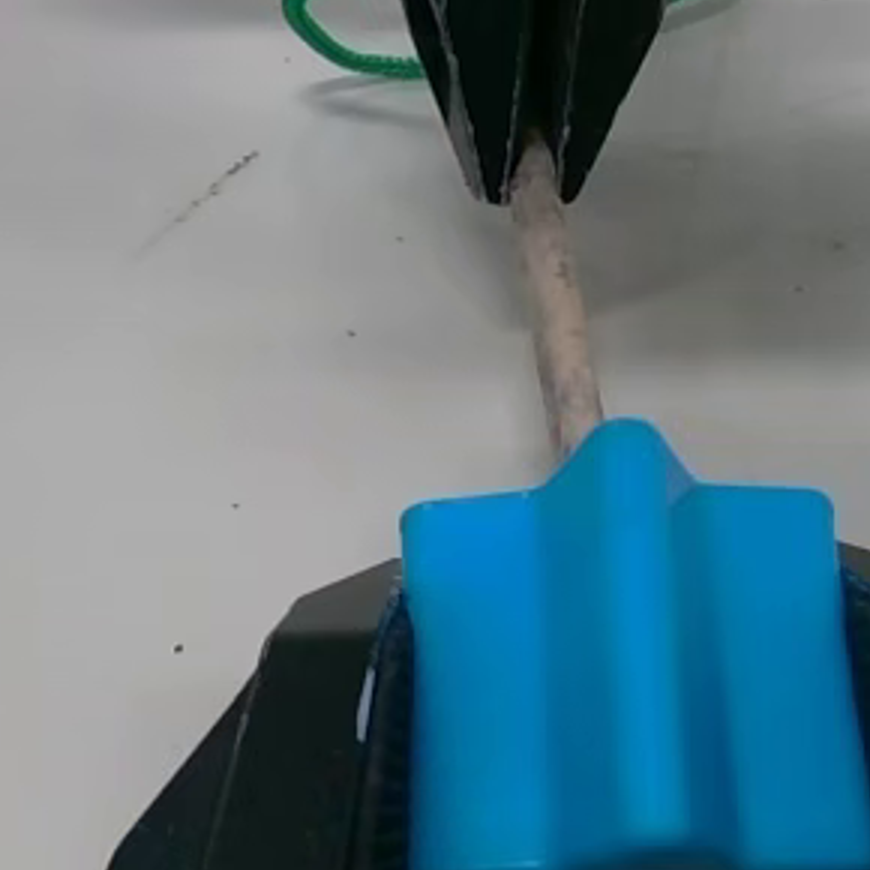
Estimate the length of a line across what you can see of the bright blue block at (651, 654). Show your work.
Actual size ≈ 3.0 cm
Edge pixels: (416, 667), (844, 644)
Size in pixels = sqrt((844 - 416)^2 + (667 - 644)^2) = 429 px
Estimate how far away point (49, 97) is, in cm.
14.5
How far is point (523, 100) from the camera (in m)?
0.107
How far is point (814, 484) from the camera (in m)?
0.114
